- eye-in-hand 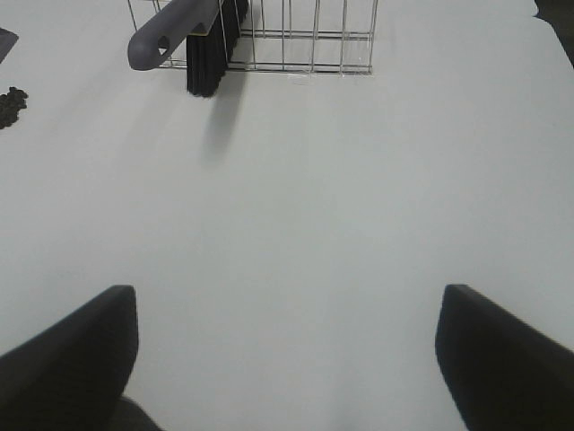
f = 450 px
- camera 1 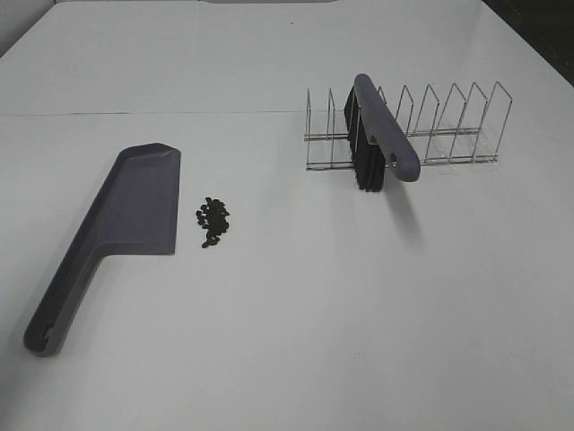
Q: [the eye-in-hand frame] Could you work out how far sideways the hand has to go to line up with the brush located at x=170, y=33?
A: It's 3.8 inches left.
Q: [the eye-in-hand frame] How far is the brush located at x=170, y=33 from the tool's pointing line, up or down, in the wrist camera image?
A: Jog 2.7 inches up.
